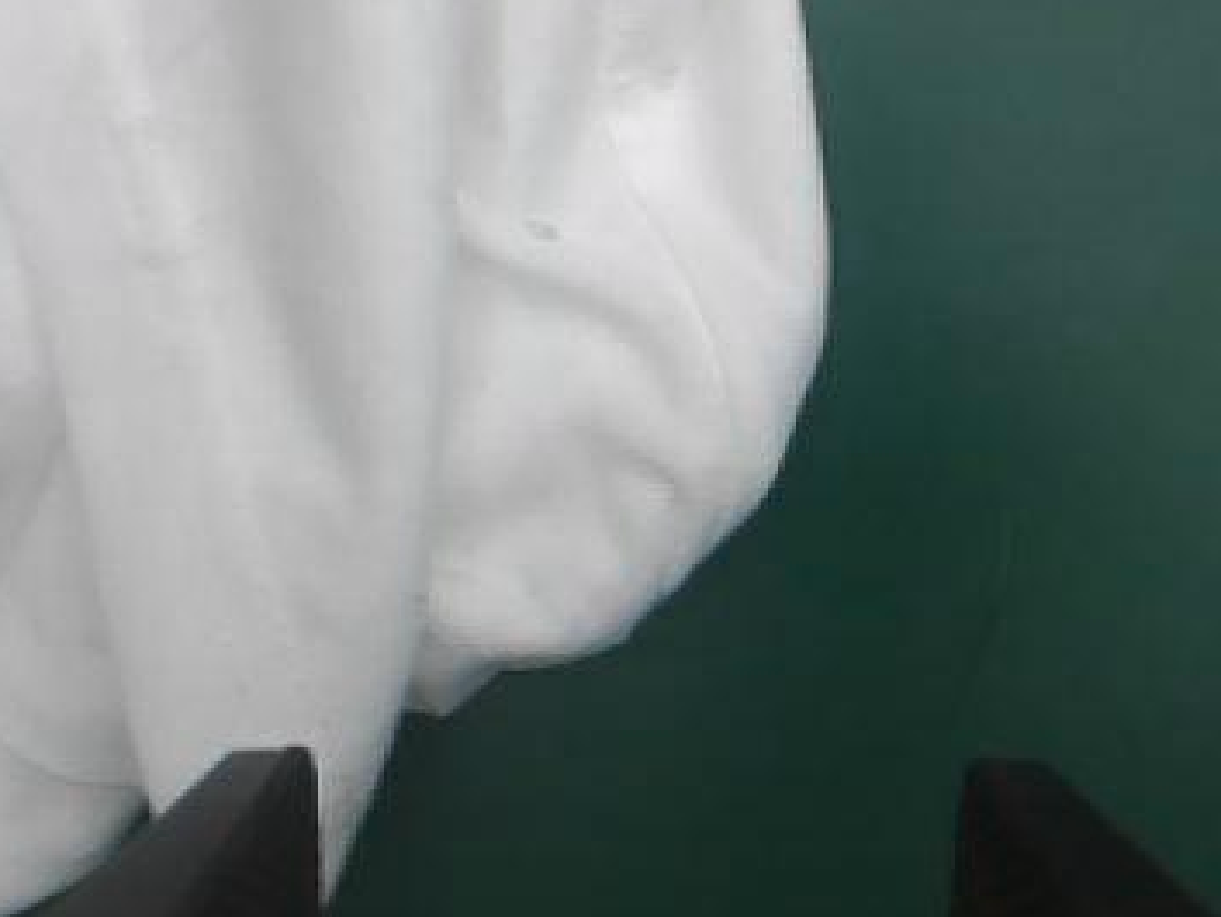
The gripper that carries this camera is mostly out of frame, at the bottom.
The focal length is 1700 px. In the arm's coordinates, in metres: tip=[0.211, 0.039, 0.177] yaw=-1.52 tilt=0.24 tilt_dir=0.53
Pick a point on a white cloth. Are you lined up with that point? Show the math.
White cloth: pixel (171, 230)
Going straight down, the gripper lands at: (705, 578)
Offset right in the picture: about -0.067 m
Offset up in the picture: about 0.041 m
Picture right, in the arm's axes = (cos(yaw), sin(yaw)) = (cos(-1.52), sin(-1.52)) = (0.051, -0.999)
Picture up, in the arm's axes = (-sin(yaw), cos(yaw)) = (0.999, 0.051)
Move = offset right * picture right + offset up * picture up = -0.067 * (0.051, -0.999) + 0.041 * (0.999, 0.051) = (0.038, 0.069) m
Goal = tip + move = (0.211, 0.039) + (0.038, 0.069) = (0.249, 0.108) m
Length of the move = sqrt(0.038^2 + 0.069^2) = 0.079 m
Lined up (within 0.02 m)? 0.079 >= 0.02, so no
